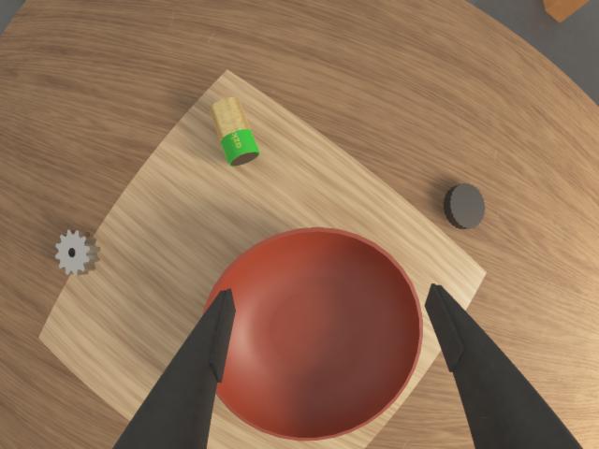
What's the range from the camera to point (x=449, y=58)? Somewhere near 28.4 centimetres.
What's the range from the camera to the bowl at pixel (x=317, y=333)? Somewhere near 23.8 centimetres.
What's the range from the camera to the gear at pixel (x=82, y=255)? Somewhere near 20.7 centimetres.
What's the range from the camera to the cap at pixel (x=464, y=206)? Somewhere near 25.5 centimetres.
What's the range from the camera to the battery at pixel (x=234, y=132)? Somewhere near 22.2 centimetres.
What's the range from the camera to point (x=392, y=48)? Somewhere near 27.5 centimetres.
